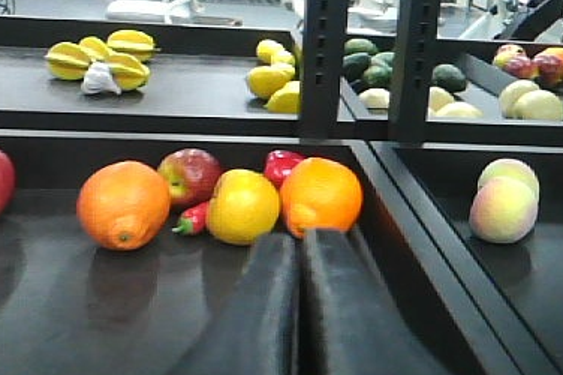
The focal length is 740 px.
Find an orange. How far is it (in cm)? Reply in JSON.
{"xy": [125, 198], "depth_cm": 74.7}
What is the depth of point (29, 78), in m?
1.411
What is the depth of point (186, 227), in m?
0.804
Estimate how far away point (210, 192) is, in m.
0.858
